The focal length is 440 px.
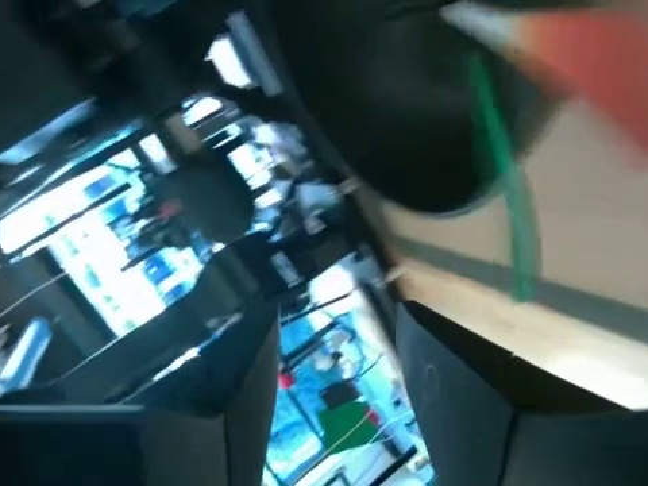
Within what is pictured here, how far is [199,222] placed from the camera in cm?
18.4

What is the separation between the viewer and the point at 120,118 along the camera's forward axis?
0.520ft

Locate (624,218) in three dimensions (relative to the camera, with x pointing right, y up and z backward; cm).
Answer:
(13.9, 1.2, -20.9)

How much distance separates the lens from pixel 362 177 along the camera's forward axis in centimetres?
23.4

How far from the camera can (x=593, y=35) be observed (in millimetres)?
173

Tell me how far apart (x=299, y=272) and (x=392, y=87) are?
24.4cm

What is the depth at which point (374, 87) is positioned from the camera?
0.779ft

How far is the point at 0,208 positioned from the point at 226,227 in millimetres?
91

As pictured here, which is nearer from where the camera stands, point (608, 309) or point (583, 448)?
point (583, 448)

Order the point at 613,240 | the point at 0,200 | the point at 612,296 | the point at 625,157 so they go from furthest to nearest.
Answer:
the point at 612,296 > the point at 613,240 > the point at 625,157 > the point at 0,200

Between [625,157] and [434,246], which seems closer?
[625,157]

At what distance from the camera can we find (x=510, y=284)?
314 millimetres

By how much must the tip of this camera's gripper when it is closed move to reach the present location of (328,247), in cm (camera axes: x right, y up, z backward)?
(0.0, 1.5, -34.4)

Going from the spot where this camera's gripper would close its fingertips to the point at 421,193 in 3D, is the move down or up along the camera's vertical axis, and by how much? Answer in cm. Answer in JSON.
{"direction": "up", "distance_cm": 4.3}

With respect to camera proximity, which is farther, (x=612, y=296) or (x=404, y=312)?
(x=612, y=296)

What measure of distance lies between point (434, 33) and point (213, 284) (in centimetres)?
29.7

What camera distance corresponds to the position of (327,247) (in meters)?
0.454

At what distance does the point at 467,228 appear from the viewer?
0.318m

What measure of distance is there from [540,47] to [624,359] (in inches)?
7.45

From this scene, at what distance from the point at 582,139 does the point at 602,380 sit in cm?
17.6

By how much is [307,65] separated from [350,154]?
52 millimetres

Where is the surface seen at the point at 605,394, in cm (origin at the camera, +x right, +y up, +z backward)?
(18.8, -10.2, -30.0)

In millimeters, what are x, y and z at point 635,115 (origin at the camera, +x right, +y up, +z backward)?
(122, 50, -178)

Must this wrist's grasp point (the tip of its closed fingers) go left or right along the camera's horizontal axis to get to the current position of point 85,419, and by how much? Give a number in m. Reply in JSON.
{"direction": "left", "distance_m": 0.023}

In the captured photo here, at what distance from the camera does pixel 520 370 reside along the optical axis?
0.231ft

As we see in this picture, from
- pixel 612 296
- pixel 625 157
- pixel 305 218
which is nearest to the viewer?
pixel 625 157

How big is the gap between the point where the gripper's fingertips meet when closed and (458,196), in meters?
0.105
